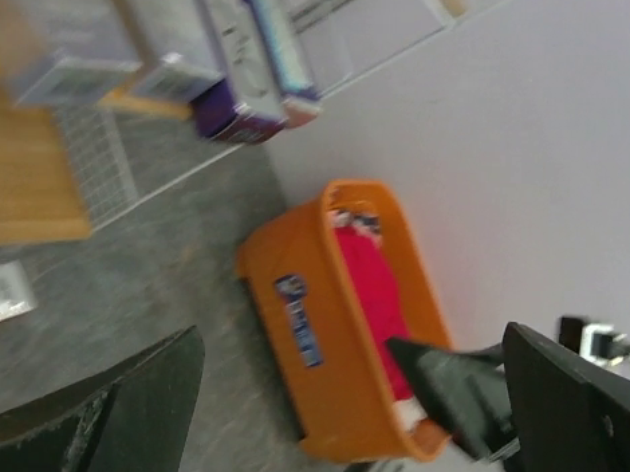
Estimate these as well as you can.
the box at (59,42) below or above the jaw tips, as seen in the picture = above
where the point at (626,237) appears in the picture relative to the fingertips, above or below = above
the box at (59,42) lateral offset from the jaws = left: 120 millimetres
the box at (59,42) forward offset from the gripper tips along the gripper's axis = 127 millimetres
